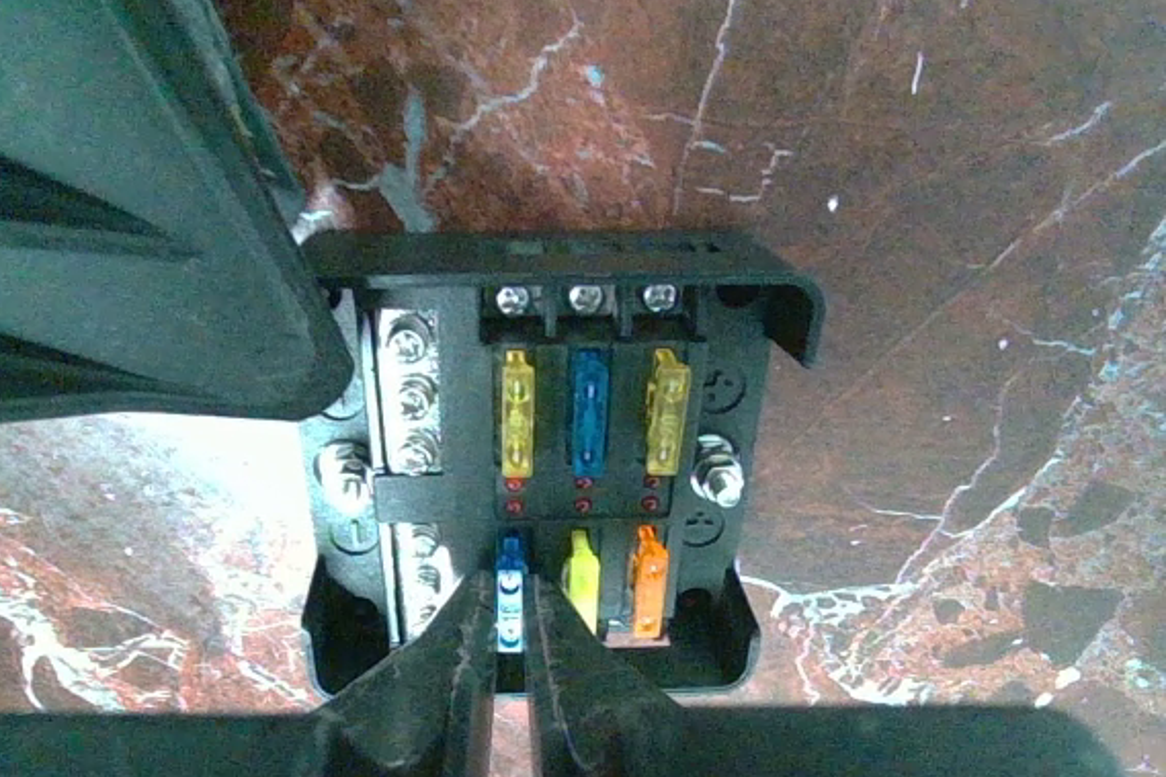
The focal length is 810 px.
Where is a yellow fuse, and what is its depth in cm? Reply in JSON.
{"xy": [671, 376], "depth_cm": 12.7}
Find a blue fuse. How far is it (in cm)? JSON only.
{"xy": [589, 361], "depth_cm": 12.8}
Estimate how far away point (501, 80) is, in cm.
13.4
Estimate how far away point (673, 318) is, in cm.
13.8
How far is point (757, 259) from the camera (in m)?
0.13
